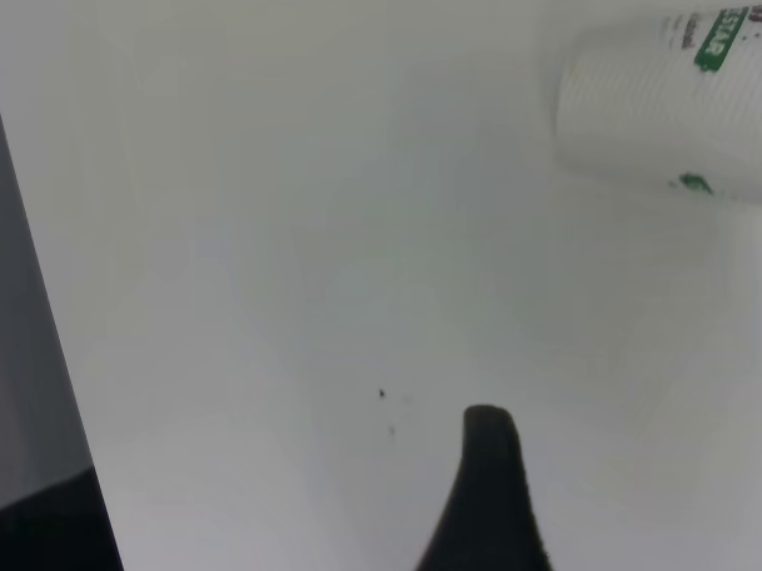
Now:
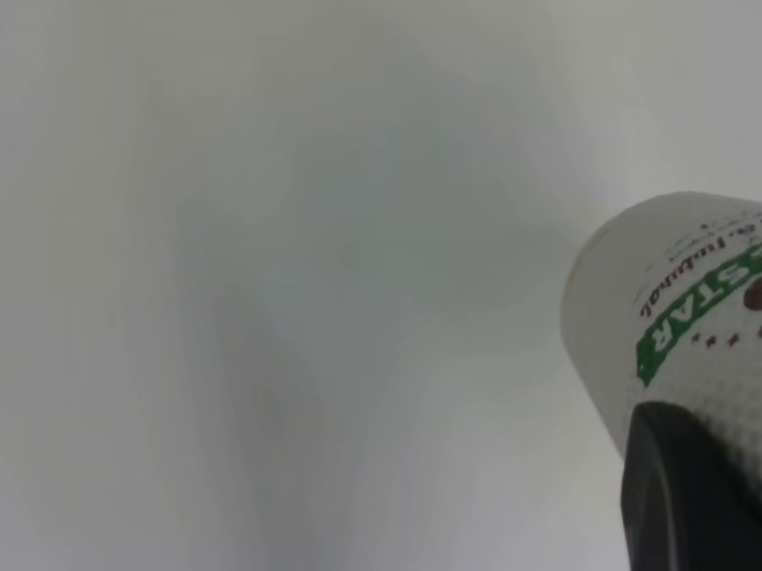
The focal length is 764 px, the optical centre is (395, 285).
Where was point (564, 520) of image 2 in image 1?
[722, 224]
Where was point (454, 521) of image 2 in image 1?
[612, 223]
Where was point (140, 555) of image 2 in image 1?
[341, 241]
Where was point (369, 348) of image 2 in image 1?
[545, 61]
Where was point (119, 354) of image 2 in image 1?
[331, 72]
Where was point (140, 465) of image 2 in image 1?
[344, 166]
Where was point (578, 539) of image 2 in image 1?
[734, 243]
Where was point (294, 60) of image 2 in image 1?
out of view
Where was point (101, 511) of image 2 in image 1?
[313, 204]
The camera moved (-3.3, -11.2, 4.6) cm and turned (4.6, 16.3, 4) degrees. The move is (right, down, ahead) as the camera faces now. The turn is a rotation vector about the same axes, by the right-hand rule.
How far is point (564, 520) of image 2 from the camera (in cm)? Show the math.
Same point in image 1: (722, 224)
Lens distortion: small
With the camera's turn undone = (722, 224) rotated by (-4.6, -16.3, -4) degrees = (484, 274)
Parallax in y = 274 - 520 = -246 px
Pixels from centre = 274 - 285 = -11 px
Depth = (focal length * move down - pixels from centre * move ahead) / parallax = (764 * (-11.2) - (-11) * 4.6) / (-246) = (-8556.8 - (-50.6)) / (-246) = -8506.2 / (-246) = 34.6 cm
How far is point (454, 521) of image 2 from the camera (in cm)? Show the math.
Same point in image 1: (612, 223)
Lens distortion: small
With the camera's turn undone = (612, 223) rotated by (-4.6, -16.3, -4) degrees = (386, 279)
Parallax in y = 279 - 521 = -242 px
Pixels from centre = 279 - 285 = -6 px
Depth = (focal length * move down - pixels from centre * move ahead) / parallax = (764 * (-11.2) - (-6) * 4.6) / (-242) = (-8556.8 - (-27.6)) / (-242) = -8529.2 / (-242) = 35.2 cm
